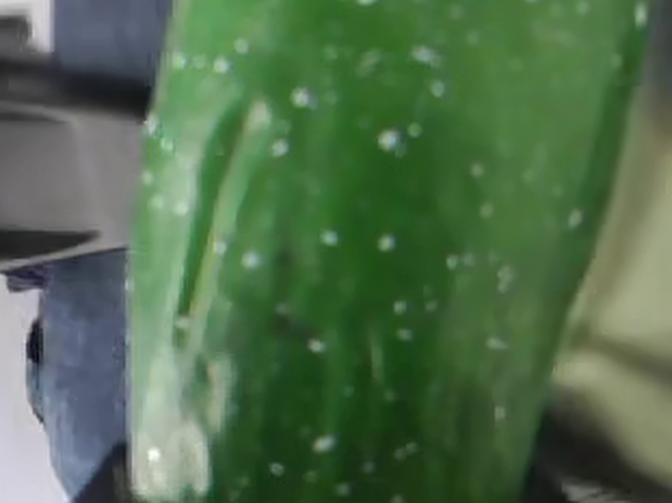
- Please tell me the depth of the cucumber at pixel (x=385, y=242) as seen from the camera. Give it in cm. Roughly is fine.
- 8cm.
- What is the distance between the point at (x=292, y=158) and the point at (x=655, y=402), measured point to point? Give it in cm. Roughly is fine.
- 25cm.
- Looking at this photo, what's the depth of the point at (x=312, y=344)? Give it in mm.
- 85mm.
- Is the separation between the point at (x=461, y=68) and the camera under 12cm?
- Yes.
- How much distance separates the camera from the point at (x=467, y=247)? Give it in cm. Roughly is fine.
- 8cm.
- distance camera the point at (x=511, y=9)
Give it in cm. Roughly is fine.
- 8cm.
